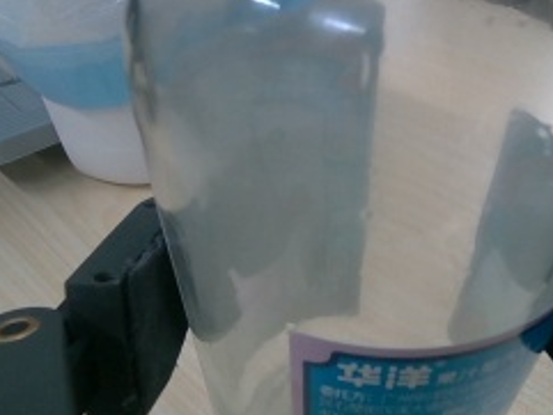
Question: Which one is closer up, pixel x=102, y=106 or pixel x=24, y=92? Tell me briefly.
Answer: Of pixel x=102, y=106 and pixel x=24, y=92, the lower depth value goes to pixel x=102, y=106.

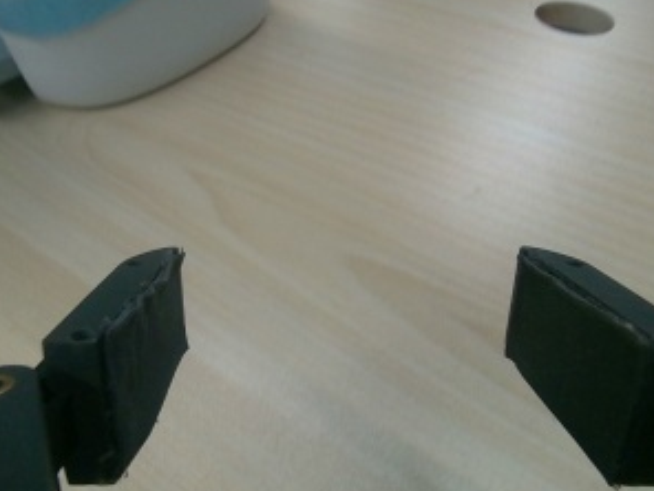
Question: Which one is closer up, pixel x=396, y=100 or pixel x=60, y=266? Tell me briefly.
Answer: Of pixel x=396, y=100 and pixel x=60, y=266, the lower depth value goes to pixel x=60, y=266.

